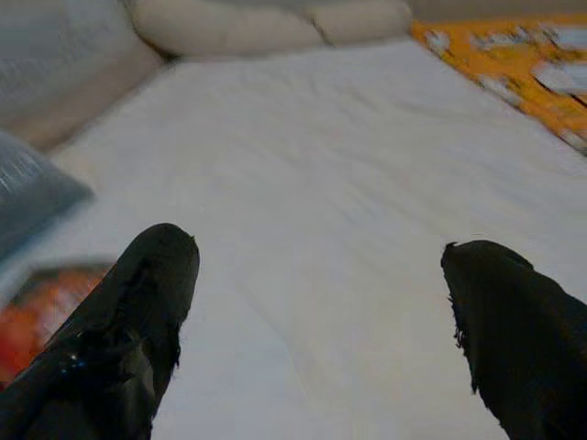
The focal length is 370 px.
Input: What's the depth of pixel (125, 109) in this frame, in centimeters?
Output: 77.3 centimeters
Input: From this vantage point, how far off is pixel (383, 225), in centimeters?
Output: 38.5 centimeters
Input: Camera distance of pixel (147, 45), in centimeters?
Output: 98.0 centimeters
Input: Tell me how far it is between pixel (286, 420) and pixel (125, 109). Give it in centimeters.
Output: 73.1 centimeters
Input: Are the camera and pixel (453, 71) separated by more than 100 centimeters?
Output: Nope
Input: What depth does the camera see pixel (347, 419) at, in centimeters?
Output: 23.3 centimeters
Input: Need to know the nearer one: pixel (286, 420) or pixel (139, 258).
Output: Pixel (139, 258)
